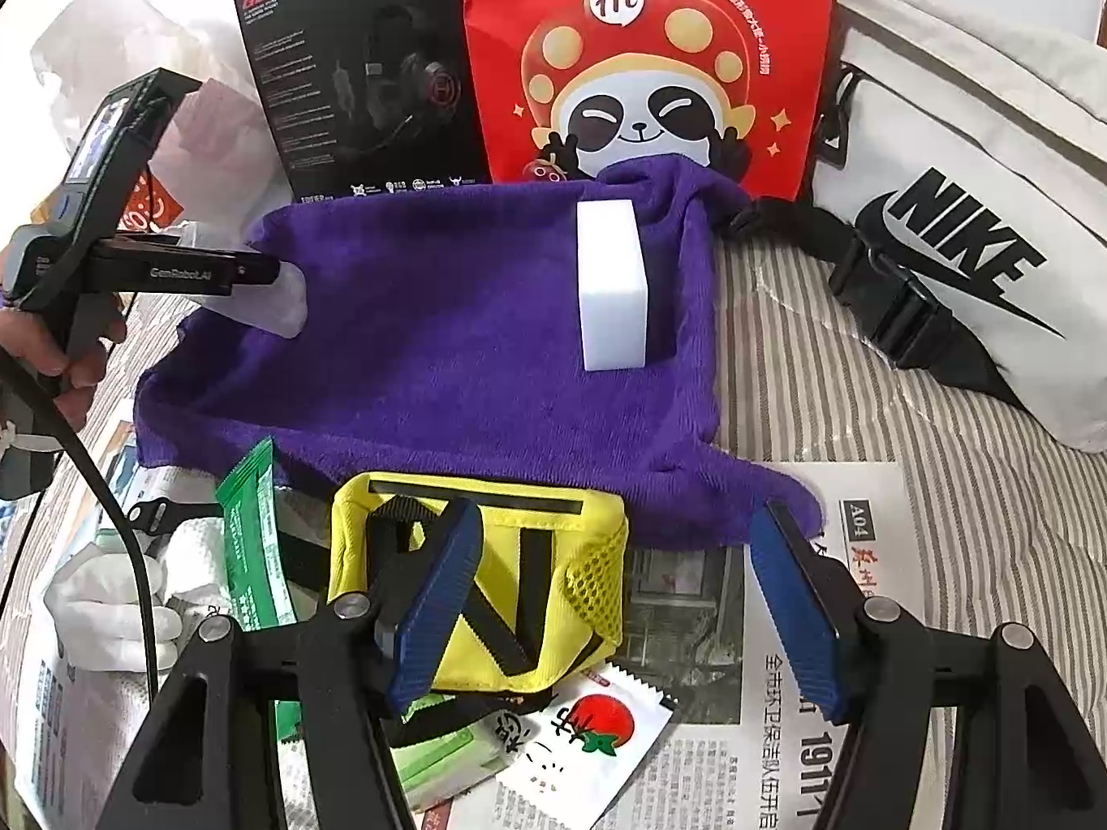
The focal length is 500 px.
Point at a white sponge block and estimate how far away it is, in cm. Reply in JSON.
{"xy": [613, 276], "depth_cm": 21.7}
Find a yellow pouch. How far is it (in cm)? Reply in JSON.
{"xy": [540, 613], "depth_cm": 14.8}
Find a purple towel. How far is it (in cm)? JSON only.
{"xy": [437, 353], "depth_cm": 26.2}
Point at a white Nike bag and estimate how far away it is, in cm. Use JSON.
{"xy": [1018, 166], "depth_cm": 17.4}
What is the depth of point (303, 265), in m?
0.33
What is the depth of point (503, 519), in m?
0.16
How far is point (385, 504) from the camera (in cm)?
15.3
